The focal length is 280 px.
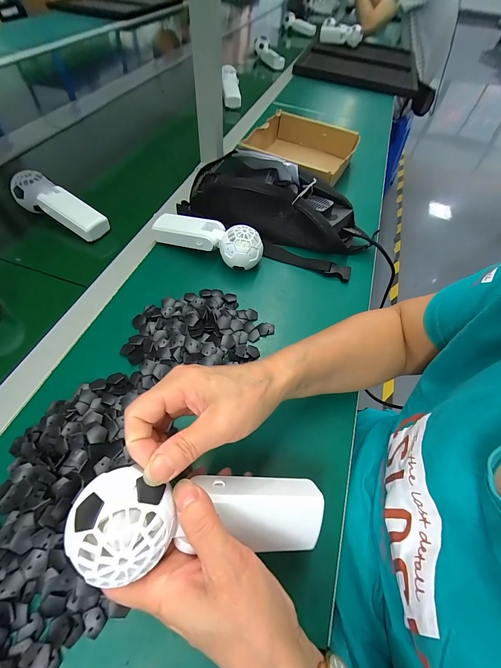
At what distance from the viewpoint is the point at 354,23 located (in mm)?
1350

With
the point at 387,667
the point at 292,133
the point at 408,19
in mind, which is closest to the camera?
the point at 387,667

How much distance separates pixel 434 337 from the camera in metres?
0.262

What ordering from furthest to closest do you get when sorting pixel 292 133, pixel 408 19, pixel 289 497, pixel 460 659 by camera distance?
pixel 408 19
pixel 292 133
pixel 289 497
pixel 460 659

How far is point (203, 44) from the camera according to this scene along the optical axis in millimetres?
435

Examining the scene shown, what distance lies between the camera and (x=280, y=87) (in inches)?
41.89

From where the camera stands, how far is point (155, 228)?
1.407ft

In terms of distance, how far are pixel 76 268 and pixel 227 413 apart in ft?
1.409

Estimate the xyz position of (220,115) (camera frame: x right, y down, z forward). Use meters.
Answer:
(-0.055, -0.409, 0.525)

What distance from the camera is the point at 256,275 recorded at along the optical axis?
43.2cm

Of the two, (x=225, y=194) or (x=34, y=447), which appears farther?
(x=225, y=194)

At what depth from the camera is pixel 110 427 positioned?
0.287 meters

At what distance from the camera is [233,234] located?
39.7 cm

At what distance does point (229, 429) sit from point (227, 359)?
165mm

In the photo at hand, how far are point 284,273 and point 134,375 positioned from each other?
10.23 inches

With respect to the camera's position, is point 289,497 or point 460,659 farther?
point 289,497

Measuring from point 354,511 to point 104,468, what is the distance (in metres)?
0.258

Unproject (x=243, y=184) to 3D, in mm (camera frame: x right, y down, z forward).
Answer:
(-10, -229, 428)

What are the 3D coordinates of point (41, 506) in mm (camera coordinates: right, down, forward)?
(-180, 149, 244)

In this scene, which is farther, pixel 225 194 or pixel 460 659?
pixel 225 194

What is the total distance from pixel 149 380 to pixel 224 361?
8.9 cm

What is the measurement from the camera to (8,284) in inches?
16.65

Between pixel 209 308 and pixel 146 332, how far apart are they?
0.280 ft
